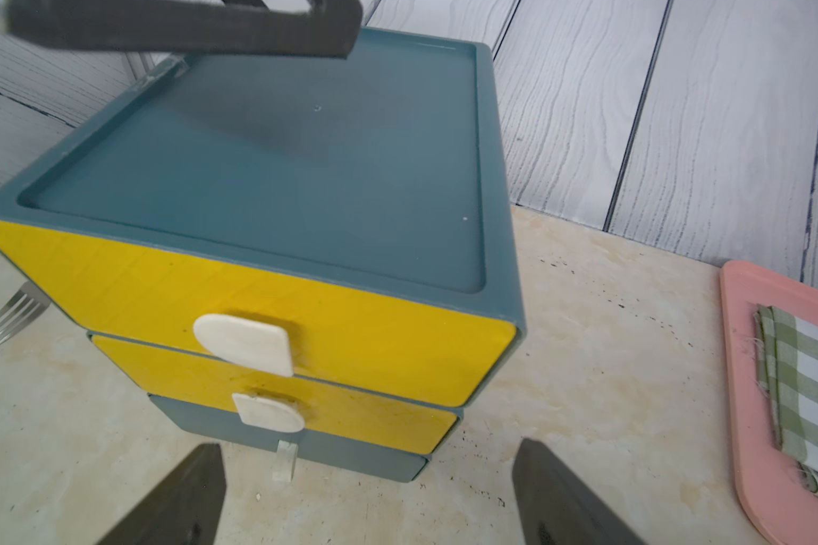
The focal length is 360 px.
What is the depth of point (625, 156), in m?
0.422
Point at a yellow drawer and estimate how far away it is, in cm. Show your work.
Location: (356, 415)
Endpoints: (111, 359), (444, 434)
Apparent size = √((444 − 111)² + (434 − 359)²) = 341 px
Real size ≈ 17.9 cm
Distance from the camera = focal length × real size ÷ apparent size = 360 × 17.9 ÷ 341 = 18.9 cm
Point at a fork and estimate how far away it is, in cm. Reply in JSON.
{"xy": [26, 304], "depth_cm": 33.2}
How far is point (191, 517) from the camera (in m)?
0.076
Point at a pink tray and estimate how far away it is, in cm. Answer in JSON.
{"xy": [792, 517], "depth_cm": 27.6}
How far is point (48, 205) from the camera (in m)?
0.127
